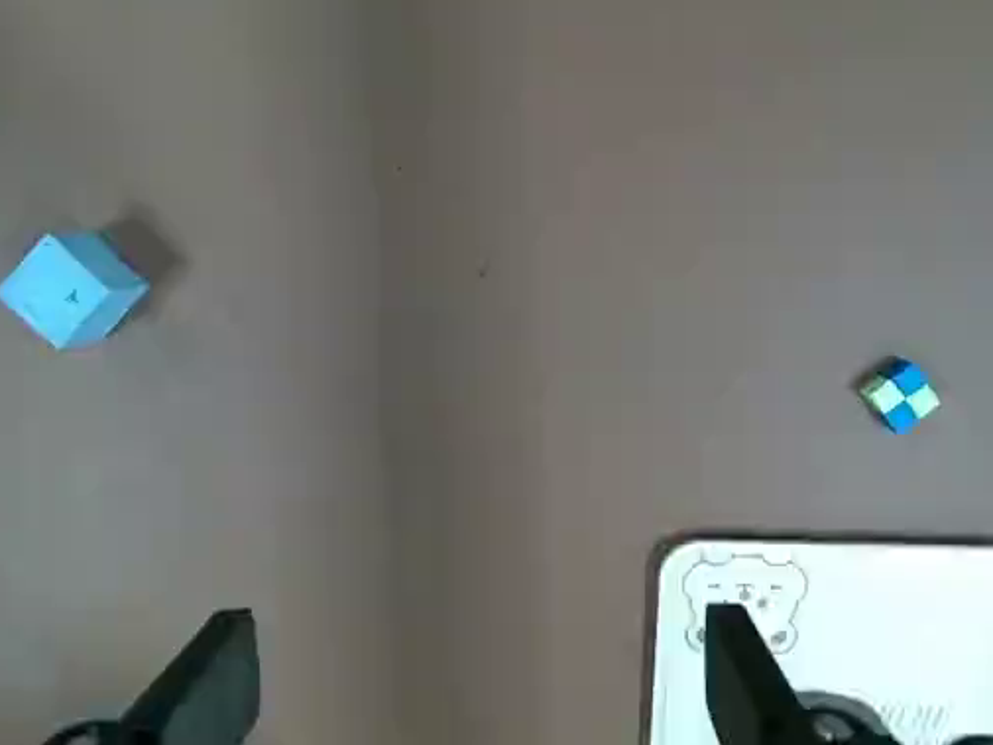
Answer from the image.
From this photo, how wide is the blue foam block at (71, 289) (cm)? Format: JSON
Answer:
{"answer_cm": 8.4}
